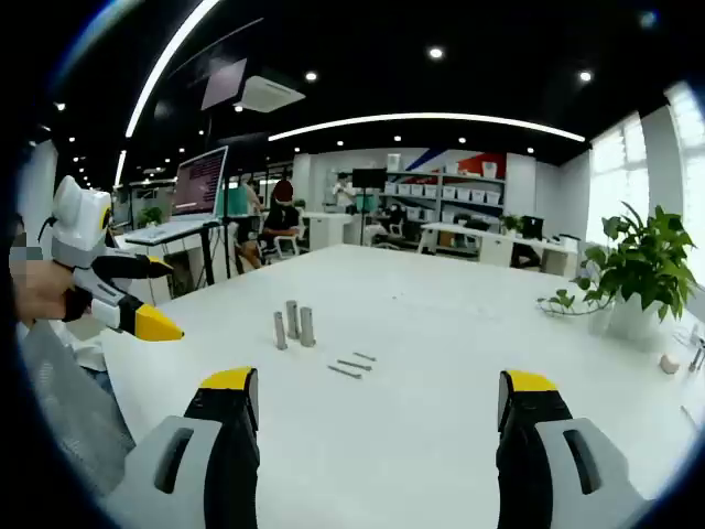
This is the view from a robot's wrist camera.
Q: Which of the surface at (463, 371) or the surface at (489, 212) is the shorter distance from the camera?
A. the surface at (463, 371) B. the surface at (489, 212)
A: A
Q: How much distance separates the camera from the surface at (435, 408)?
A. 13.8 cm B. 8.3 cm C. 22.9 cm
A: C
Q: Along the viewing direction, how far away is the surface at (472, 416)?
A. 45.2 cm B. 21.1 cm
A: B
Q: Using depth, how far is the surface at (476, 393) from the surface at (472, 416)?
A. 1.1 cm B. 3.8 cm C. 2.0 cm
A: B
Q: what's the real distance the surface at (321, 163) to the surface at (553, 171)
A. 489.3 cm B. 835.9 cm C. 286.4 cm D. 1428.1 cm
A: A
Q: depth from camera for the surface at (321, 163)
A. 822.2 cm B. 1555.8 cm C. 434.5 cm D. 229.7 cm
A: C
Q: Which one's nearer, the surface at (553, 171) or the surface at (476, 393)?
A. the surface at (476, 393) B. the surface at (553, 171)
A: A
Q: how far is it the surface at (435, 408) to the surface at (463, 371)
A. 8.0 cm B. 26.8 cm C. 49.0 cm D. 14.6 cm
A: A
